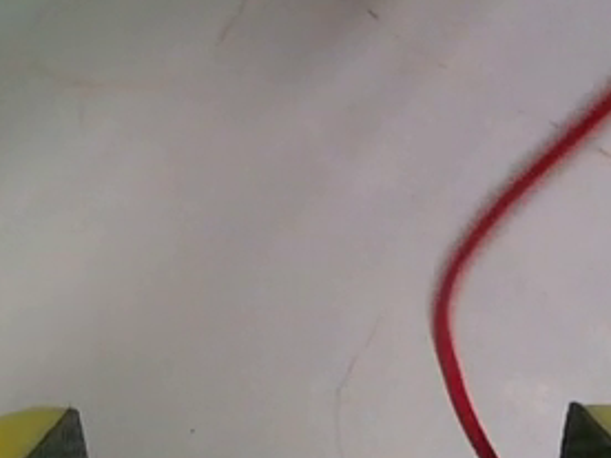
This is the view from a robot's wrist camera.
I want the one farther from the camera, pixel column 191, row 383 or pixel column 521, row 277. -> That would be pixel column 521, row 277.
Does pixel column 324, row 54 lie beyond 5.7 inches of the camera? -> Yes.
Q: distance between pixel column 191, row 383 and pixel column 536, row 116? -> I'd say 4.6 inches.
Of the two, pixel column 452, row 202 and pixel column 52, row 224, which one is farther back? -> Pixel column 452, row 202 is further.
Estimate depth: pixel column 536, row 116. -> I'd estimate 9.1 inches.
